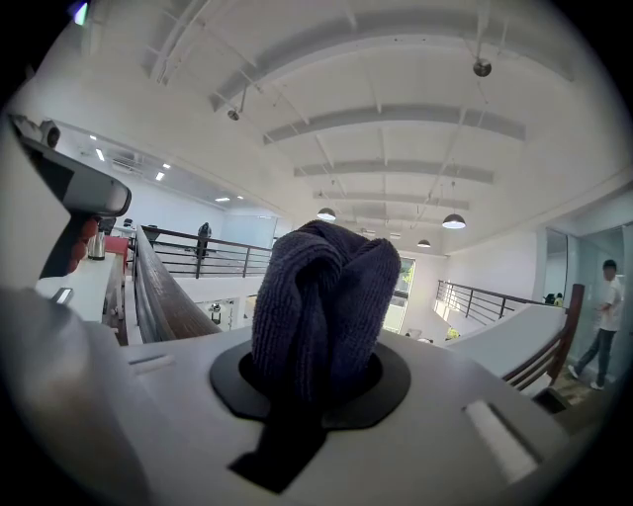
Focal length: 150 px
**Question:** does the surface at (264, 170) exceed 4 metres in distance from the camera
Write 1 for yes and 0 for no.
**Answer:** 0

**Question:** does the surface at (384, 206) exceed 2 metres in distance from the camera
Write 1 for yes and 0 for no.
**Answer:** 1

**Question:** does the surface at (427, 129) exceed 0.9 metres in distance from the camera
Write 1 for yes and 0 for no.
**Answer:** 1

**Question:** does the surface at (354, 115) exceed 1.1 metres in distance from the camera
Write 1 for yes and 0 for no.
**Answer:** 1

